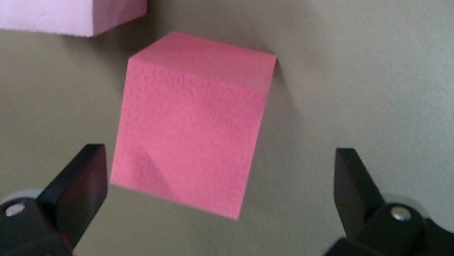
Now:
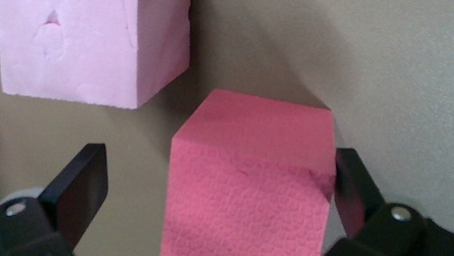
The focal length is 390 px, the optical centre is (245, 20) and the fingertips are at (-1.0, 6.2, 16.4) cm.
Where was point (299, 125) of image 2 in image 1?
[243, 61]
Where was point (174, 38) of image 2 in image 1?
out of view
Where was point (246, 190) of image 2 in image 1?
[190, 106]
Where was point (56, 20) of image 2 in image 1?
out of view
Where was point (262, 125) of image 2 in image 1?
[208, 58]
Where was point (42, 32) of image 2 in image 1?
out of view
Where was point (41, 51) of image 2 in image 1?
out of view
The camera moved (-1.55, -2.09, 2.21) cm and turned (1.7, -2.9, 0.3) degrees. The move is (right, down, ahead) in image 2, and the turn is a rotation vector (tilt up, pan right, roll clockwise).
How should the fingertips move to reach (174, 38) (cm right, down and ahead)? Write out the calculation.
Match in image 1: out of view, so can't triangulate
Depth ≈ 17.7 cm
Right of the camera = (x - centre x) · depth / focal length = (174 - 245) · 17.7 / 390 = -3.2 cm
Down from the camera = (y - centre y) · depth / focal length = (38 - 20) · 17.7 / 390 = 0.8 cm
From the fingertips = (right, down, depth) - fingertips = (-3.2, 0.8, 17.7) - (-1.0, 6.2, 16.4) = (-2.2, -5.4, 1.3) cm
Would the fingertips close on that exact spot? no
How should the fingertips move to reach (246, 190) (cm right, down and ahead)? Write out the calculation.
Match in image 1: (190, 106)
Lens distortion: small
Corrected for the turn = (190, 106) rotated by (-1.7, 2.9, -0.3) degrees = (210, 118)
Parallax in y = 118 - 190 = -72 px
Pixels from centre = 118 - 20 = 98 px
Depth = (focal length · move down - pixels from centre · move ahead) / parallax = (390 · (-2.09) - 98 · 2.21) / (-72) = (-815.1 - 216.58) / (-72) = -1031.68 / (-72) = 14.3 cm
Right of the camera = (x - centre x) · depth / focal length = (246 - 245) · 14.3 / 390 = 0.0 cm
Down from the camera = (y - centre y) · depth / focal length = (190 - 20) · 14.3 / 390 = 6.2 cm
From the fingertips = (right, down, depth) - fingertips = (0.0, 6.2, 14.3) - (-1.0, 6.2, 16.4) = (1.0, 0.0, -2.1) cm
Would the fingertips close on that exact spot? yes
